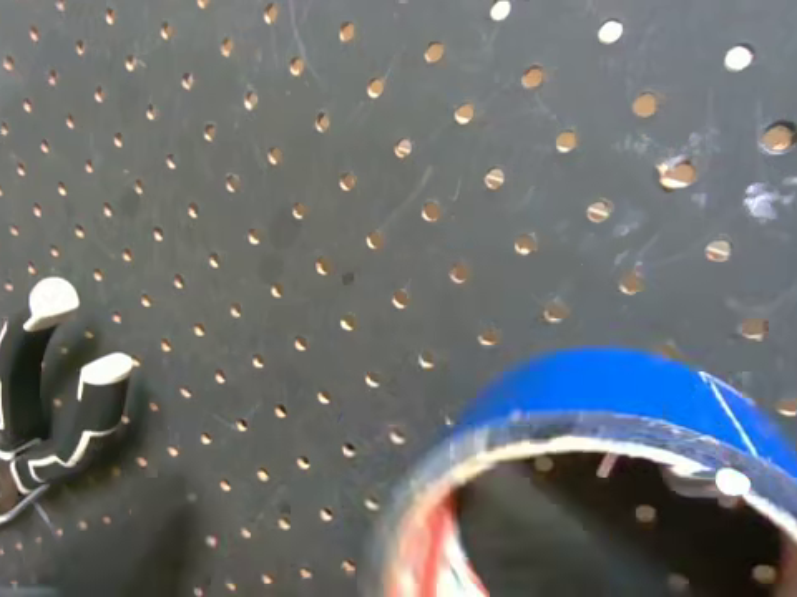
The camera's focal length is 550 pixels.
> How far is the pegboard at (364,198) laterally from where the fingertips are in mm? No need to be exact.
5 mm right.
> The pegboard at (364,198) — how far ahead of the fingertips along the approach axis in mm? No need to be exact.
83 mm.
